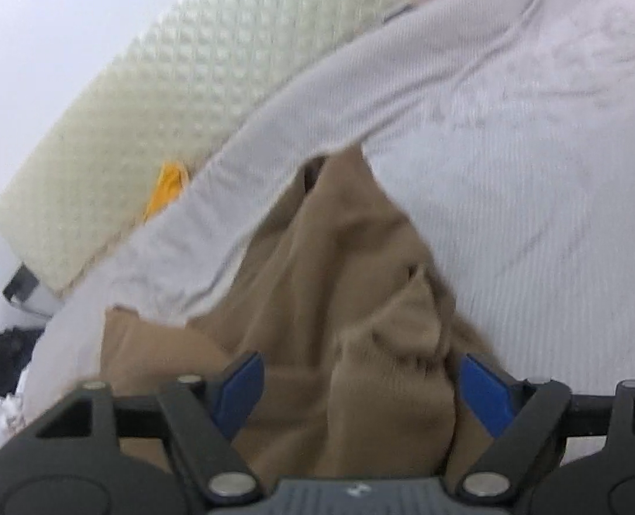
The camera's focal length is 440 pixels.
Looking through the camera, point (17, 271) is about 115.1 cm away.
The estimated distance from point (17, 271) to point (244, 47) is 97.2 cm.
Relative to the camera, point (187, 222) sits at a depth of 77.4 cm.
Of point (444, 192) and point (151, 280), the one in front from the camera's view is point (444, 192).
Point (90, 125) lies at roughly 98.5 cm from the camera.
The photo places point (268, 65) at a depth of 100.6 cm.
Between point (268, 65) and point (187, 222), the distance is 48.8 cm.
